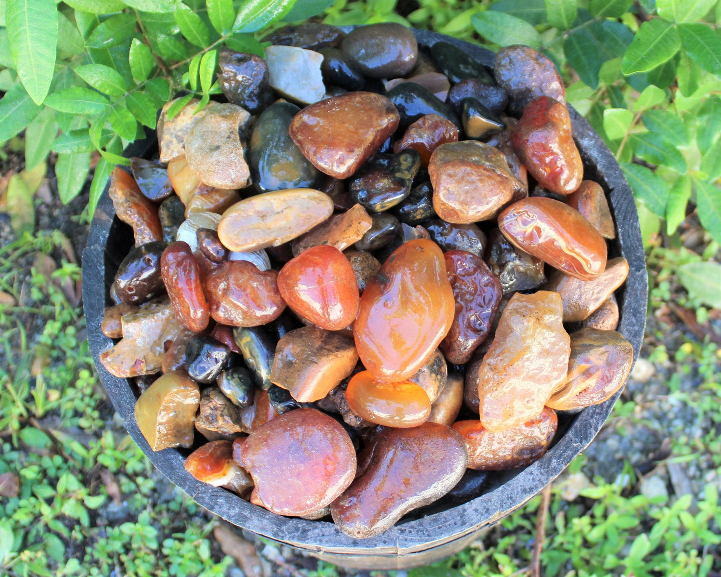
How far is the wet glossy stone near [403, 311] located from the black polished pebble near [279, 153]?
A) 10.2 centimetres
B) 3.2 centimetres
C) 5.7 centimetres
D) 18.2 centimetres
A

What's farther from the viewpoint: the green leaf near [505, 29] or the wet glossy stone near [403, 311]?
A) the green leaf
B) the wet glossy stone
A

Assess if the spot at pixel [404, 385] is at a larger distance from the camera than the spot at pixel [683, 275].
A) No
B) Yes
A

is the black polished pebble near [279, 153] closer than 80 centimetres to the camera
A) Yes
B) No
A

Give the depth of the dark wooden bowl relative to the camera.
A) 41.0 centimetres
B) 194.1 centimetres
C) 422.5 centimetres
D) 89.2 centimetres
A

